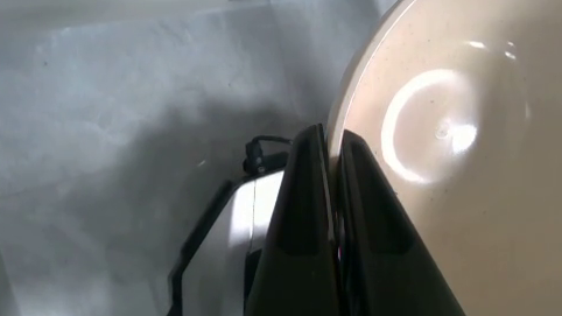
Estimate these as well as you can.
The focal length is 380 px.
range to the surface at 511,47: 152 mm
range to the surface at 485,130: 165 mm
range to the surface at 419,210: 166 mm
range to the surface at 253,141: 564 mm
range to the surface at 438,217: 166 mm
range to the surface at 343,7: 823 mm
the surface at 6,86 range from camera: 616 mm
